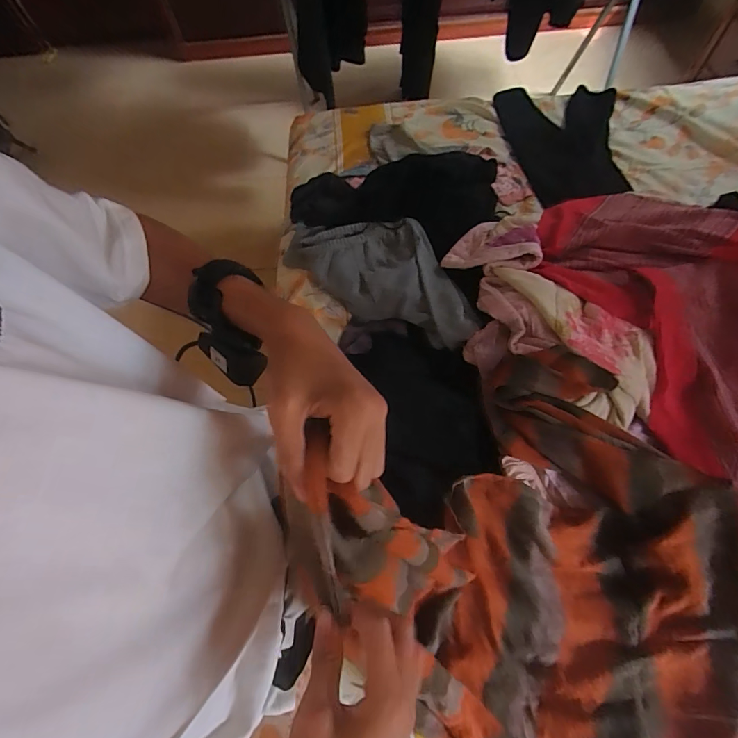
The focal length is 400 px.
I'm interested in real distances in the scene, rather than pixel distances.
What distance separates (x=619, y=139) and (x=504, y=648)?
1.471m

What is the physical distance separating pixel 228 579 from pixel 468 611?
0.544 meters

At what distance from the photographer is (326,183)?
45.87 inches

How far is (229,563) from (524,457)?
619mm

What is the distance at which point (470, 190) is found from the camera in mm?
1102

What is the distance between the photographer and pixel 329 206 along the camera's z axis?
3.897 feet

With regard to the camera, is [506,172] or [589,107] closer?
[506,172]

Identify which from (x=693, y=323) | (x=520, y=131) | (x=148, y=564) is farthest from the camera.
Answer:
(x=520, y=131)

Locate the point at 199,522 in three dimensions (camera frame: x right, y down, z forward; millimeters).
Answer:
(-122, 111, 288)

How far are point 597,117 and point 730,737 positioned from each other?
5.266ft

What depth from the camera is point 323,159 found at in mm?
1288

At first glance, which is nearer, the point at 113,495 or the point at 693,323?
the point at 113,495

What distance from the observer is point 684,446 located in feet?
2.584

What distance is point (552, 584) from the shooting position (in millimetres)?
713

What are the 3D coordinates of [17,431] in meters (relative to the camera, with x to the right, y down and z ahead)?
(-0.151, 0.027, 0.172)

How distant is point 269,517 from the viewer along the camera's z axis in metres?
0.397

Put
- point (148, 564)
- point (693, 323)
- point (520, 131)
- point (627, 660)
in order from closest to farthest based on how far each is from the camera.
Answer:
point (148, 564)
point (627, 660)
point (693, 323)
point (520, 131)

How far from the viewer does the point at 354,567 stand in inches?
12.78

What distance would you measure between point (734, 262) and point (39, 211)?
3.799 ft

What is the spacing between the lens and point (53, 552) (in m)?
0.182

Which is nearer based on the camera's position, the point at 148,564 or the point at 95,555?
the point at 95,555

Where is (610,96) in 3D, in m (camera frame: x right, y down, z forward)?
(0.816, -0.919, 1.353)

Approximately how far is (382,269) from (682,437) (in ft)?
2.392
